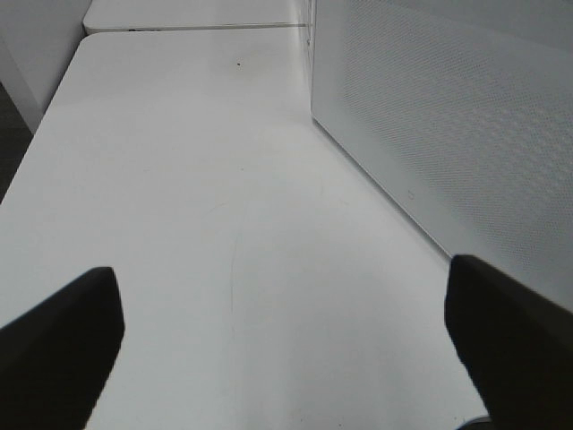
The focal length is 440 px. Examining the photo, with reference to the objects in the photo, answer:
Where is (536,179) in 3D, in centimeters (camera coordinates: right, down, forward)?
(16.2, -1.0, 28.6)

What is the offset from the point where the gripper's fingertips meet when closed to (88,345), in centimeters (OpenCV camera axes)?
(-4.5, 0.3, -1.8)

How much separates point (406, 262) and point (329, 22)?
24.4 centimetres

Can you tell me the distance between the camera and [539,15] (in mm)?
244

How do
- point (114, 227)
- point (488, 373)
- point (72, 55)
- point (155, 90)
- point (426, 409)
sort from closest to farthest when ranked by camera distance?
point (488, 373)
point (426, 409)
point (114, 227)
point (155, 90)
point (72, 55)

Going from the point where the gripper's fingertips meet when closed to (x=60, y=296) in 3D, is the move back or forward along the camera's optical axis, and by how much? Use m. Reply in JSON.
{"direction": "back", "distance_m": 0.021}

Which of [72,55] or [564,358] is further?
[72,55]

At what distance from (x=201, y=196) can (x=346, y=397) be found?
0.25 metres

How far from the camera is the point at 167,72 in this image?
633mm

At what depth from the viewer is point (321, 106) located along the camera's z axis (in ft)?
1.71

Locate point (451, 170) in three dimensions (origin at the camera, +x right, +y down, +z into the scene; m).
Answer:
(0.134, -0.020, 0.356)

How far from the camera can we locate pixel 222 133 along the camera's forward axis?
544mm

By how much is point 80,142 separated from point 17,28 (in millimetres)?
165

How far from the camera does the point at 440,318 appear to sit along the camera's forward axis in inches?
14.88

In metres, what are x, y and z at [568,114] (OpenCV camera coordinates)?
(0.160, -0.046, 0.251)

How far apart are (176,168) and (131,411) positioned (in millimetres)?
257

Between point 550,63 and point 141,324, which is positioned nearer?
point 550,63

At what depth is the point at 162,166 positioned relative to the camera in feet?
1.67

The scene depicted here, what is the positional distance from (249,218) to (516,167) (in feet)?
0.82

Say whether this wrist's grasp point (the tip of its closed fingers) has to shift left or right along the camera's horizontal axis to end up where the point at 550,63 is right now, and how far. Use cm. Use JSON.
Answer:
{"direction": "right", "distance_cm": 14.8}

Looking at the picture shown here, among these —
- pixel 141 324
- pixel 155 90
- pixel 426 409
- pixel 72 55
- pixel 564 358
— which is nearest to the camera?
pixel 564 358

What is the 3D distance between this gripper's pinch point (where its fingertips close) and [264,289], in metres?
0.28

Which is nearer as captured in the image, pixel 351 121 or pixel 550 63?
pixel 550 63

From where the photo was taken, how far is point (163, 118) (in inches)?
22.27

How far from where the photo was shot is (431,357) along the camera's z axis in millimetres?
356

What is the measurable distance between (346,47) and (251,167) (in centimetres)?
16.4

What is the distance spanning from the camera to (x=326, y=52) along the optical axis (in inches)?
18.32
